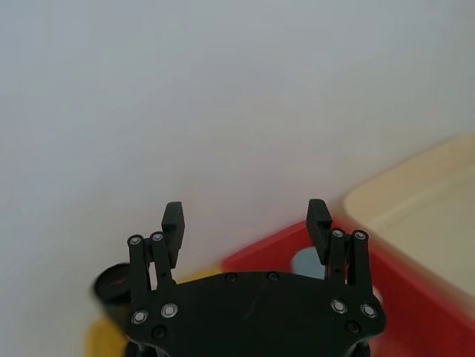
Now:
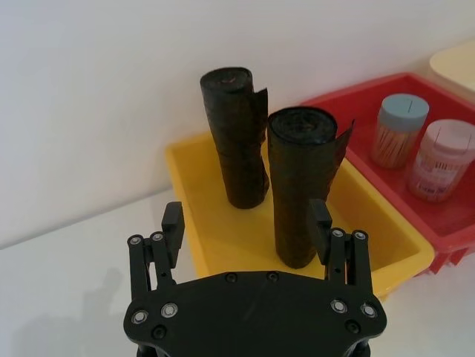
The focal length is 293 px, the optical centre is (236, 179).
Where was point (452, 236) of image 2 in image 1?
out of view
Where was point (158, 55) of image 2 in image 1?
[67, 255]
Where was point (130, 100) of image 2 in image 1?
[44, 297]
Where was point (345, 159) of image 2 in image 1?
hidden
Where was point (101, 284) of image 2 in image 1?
out of view
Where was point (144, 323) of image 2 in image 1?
on the gripper
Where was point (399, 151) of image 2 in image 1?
hidden
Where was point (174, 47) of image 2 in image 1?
[83, 244]
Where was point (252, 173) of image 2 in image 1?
out of view
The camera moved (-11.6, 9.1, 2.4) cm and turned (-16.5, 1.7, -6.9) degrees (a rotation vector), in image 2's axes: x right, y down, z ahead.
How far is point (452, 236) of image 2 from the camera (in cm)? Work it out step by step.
Same point in image 1: out of view, so can't triangulate
Estimated depth ≈ 23.1 cm
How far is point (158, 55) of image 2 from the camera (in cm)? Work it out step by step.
Same point in image 1: (67, 255)
Lens distortion: small
With the camera's turn undone = (67, 255) rotated by (16.5, -1.7, 6.9) degrees = (56, 149)
Disparity in x = 56 − 158 = -102 px
Pixels from centre = 56 − 236 = -180 px
Depth = (focal length × move right − pixels from centre × move ahead) ÷ disparity = (293 × (-11.6) − (-180) × 2.4) ÷ (-102) = (-3398.8 − (-432)) ÷ (-102) = -2966.8 ÷ (-102) = 29.1 cm
